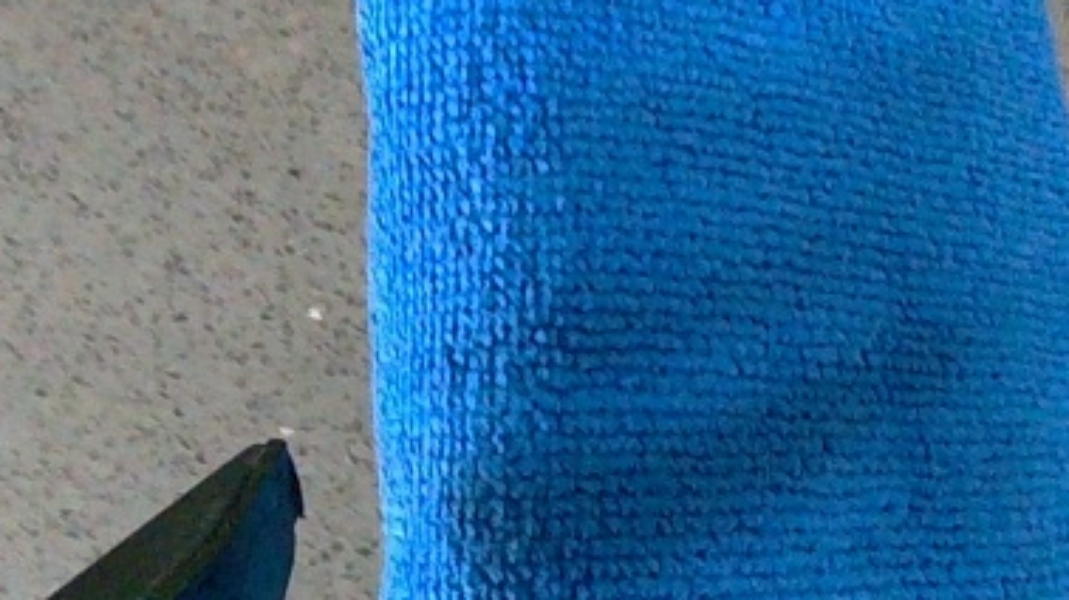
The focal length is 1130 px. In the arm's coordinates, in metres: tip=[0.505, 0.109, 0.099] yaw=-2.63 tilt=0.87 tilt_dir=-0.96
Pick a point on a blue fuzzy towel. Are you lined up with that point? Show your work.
Blue fuzzy towel: pixel (711, 295)
Spot straight below the gripper: (738, 522)
Error right in the image ≈ -0.003 m
Error up in the image ≈ 0.025 m
Image right, in the arm's axes = (cos(yaw), sin(yaw)) = (cos(-2.63), sin(-2.63)) = (-0.872, -0.490)
Image up, in the arm's axes = (-sin(yaw), cos(yaw)) = (0.490, -0.872)
Move = error right * image right + error up * image up = -0.003 * (-0.872, -0.490) + 0.025 * (0.490, -0.872) = (0.015, -0.020) m
New position = tip + move = (0.505, 0.109) + (0.015, -0.020) = (0.520, 0.089) m
Length of the move = sqrt(0.015^2 + (-0.020)^2) = 0.025 m
Lined up (within 0.02 m)? 0.025 >= 0.02, so no
